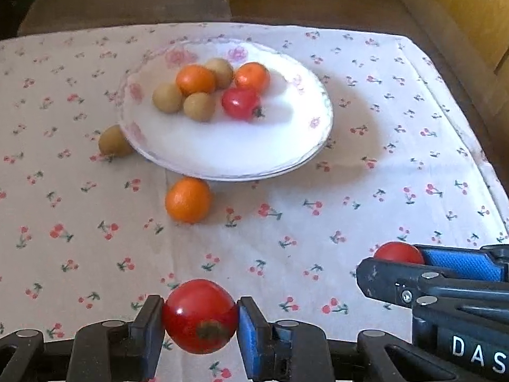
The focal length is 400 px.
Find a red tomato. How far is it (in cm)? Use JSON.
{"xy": [200, 316], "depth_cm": 13.6}
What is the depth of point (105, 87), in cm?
37.4
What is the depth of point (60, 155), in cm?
32.1
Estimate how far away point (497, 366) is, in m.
0.08
